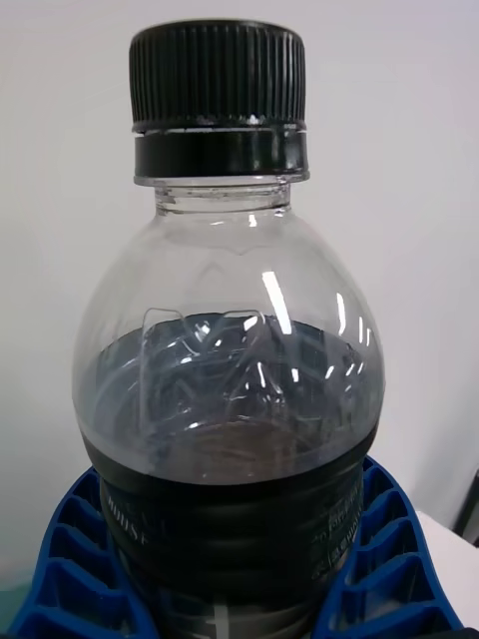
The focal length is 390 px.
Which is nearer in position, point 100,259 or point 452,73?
point 100,259

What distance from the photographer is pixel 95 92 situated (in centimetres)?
18.7

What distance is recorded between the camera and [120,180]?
0.206m

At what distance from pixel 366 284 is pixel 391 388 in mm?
202

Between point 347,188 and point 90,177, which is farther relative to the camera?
point 347,188

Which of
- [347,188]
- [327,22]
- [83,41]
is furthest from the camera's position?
[347,188]

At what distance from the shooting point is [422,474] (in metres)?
0.773

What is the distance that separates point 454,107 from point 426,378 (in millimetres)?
379

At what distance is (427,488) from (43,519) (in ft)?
2.717

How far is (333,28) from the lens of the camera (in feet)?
0.894

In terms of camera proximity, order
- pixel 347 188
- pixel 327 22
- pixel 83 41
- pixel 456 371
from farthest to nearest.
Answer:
1. pixel 456 371
2. pixel 347 188
3. pixel 327 22
4. pixel 83 41

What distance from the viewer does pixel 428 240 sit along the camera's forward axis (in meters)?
0.460

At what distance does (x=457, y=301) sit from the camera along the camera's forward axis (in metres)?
0.579

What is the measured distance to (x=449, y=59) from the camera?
0.361m

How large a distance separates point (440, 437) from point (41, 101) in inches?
32.71

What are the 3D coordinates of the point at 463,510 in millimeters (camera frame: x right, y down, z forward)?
(660, 553, 1136)

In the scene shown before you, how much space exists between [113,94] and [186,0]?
6.6 centimetres

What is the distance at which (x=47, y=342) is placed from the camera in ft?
0.678

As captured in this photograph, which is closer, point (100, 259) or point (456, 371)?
point (100, 259)

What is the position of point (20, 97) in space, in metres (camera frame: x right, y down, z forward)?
(-0.095, -0.098, 0.169)

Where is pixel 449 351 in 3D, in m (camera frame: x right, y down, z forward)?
(0.342, 0.049, 0.631)

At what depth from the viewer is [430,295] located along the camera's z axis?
1.682 ft

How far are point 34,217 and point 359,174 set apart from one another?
26.4cm
